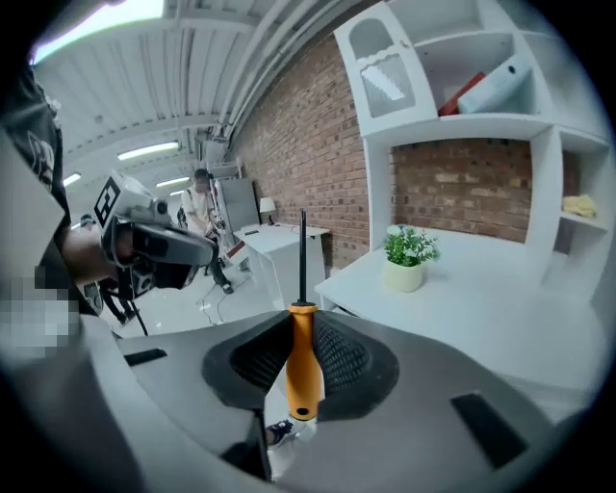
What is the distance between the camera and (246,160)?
7.558ft

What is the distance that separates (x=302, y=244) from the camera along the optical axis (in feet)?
0.401

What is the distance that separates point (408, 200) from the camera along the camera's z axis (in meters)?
0.696

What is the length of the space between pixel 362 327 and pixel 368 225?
98.5 centimetres

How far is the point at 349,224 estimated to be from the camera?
107.8 cm

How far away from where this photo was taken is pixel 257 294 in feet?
5.624

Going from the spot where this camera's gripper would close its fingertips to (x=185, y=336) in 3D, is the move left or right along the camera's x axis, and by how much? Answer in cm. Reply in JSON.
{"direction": "left", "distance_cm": 5.2}

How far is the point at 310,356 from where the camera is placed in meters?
0.101

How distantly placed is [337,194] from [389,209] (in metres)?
0.472

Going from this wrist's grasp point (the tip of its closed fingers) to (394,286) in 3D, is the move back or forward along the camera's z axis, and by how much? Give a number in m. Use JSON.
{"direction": "forward", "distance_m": 0.277}

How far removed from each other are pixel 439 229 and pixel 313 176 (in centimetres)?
102.7

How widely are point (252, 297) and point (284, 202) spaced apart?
1228 mm

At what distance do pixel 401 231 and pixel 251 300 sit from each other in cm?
169.9

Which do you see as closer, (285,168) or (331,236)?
(331,236)

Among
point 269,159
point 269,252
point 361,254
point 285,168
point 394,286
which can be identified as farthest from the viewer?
point 269,159

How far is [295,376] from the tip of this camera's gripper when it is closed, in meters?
0.064

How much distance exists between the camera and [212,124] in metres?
1.992

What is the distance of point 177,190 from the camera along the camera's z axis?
153.86 inches

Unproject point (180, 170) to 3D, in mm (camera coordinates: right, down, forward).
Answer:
(-4079, -2328, 3616)

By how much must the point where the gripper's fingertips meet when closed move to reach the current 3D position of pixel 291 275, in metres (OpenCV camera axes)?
(-0.097, 0.207, 0.979)

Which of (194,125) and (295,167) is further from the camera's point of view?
(194,125)

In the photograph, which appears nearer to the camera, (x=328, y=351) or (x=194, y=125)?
(x=328, y=351)

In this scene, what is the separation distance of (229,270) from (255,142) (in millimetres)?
2209

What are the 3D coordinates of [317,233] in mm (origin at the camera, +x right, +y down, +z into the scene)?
(100, -68, 1178)

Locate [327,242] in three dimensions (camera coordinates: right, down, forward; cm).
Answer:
(21.2, 0.3, 133.2)

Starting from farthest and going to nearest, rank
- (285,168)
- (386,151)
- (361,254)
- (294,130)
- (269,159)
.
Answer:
(269,159) → (285,168) → (294,130) → (361,254) → (386,151)

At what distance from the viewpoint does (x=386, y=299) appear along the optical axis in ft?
1.163
